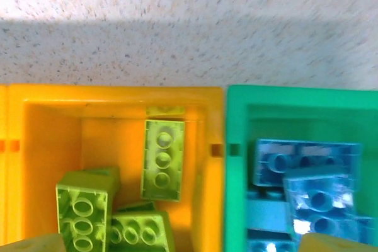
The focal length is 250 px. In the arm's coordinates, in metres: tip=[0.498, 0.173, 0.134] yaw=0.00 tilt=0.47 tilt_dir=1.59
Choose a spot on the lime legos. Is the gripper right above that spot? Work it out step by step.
Lime legos: at (162, 151)
Where the gripper would land: (182, 197)
Gap right in the image ≈ -0.015 m
Gap up in the image ≈ 0.038 m
Image right, in the arm's axes = (cos(yaw), sin(yaw)) = (cos(0.00), sin(0.00)) = (1.000, 0.000)
Image up, in the arm's axes = (-sin(yaw), cos(yaw)) = (0.000, 1.000)
Move = gap right × image right + gap up × image up = -0.015 × (1.000, 0.000) + 0.038 × (0.000, 1.000) = (-0.015, 0.038) m
Target = tip + move = (0.498, 0.173) + (-0.015, 0.038) = (0.483, 0.211) m
Distance to move = √((-0.015)² + 0.038²) = 0.041 m
Lined up (within 0.02 m)? 0.041 ≥ 0.02, so no
